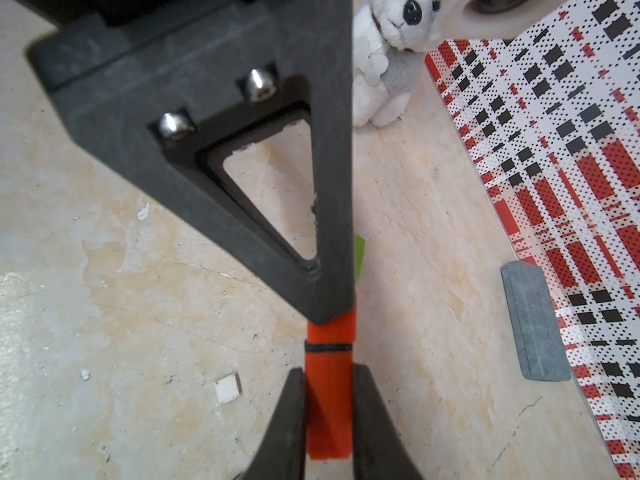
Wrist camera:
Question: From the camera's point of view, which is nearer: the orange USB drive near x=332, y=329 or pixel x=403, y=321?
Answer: Pretty sure it's the orange USB drive near x=332, y=329.

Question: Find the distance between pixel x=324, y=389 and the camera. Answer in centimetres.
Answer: The camera is 9.1 centimetres from pixel x=324, y=389.

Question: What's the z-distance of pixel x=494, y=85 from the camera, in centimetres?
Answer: Close to 51.5 centimetres.

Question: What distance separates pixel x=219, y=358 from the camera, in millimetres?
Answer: Roughly 240 millimetres from the viewpoint.

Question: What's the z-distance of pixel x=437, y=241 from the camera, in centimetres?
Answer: It's 40.7 centimetres away.

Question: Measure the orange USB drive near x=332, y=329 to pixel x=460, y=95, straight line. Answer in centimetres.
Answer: They're about 65.7 centimetres apart.

